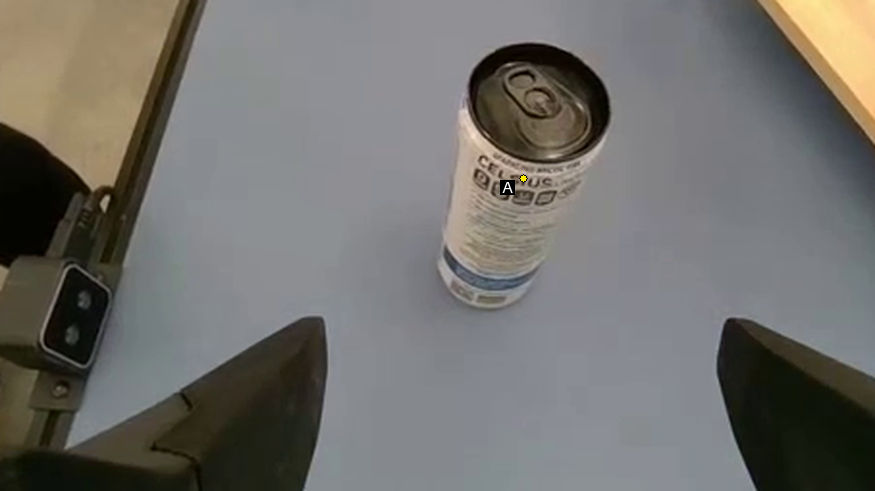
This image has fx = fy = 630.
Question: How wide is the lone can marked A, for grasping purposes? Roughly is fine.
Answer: around 0.05 metres

